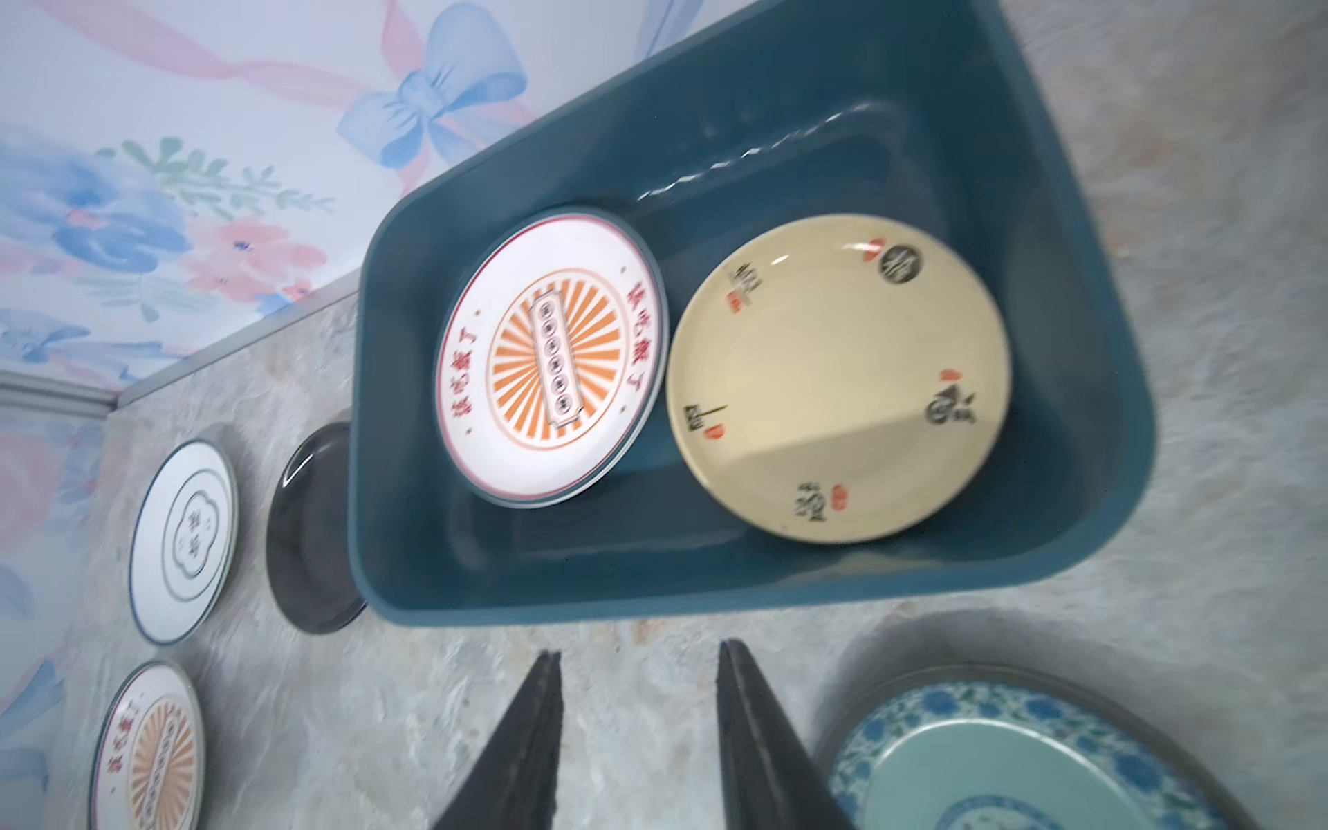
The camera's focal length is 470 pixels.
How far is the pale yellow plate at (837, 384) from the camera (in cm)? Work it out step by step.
Real span ≈ 15.2 cm
Edges: (838, 215), (838, 541)
Span in the image = 541 - 215 = 326 px
Depth = focal length * real span / span in the image = 470 * 15.2 / 326 = 21.9 cm
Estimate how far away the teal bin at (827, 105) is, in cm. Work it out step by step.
Real span ≈ 36.7 cm
Edges: (358, 336), (1110, 277)
Span in the image = sqrt((1110 - 358)^2 + (336 - 277)^2) = 754 px
Depth = focal length * real span / span in the image = 470 * 36.7 / 754 = 22.9 cm
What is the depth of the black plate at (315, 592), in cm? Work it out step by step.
Real span ≈ 14.3 cm
Edges: (303, 443), (320, 633)
Span in the image = sqrt((320 - 303)^2 + (633 - 443)^2) = 191 px
Depth = focal length * real span / span in the image = 470 * 14.3 / 191 = 35.2 cm
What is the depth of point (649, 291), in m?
0.267
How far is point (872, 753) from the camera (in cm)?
21.2
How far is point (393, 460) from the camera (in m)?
0.303
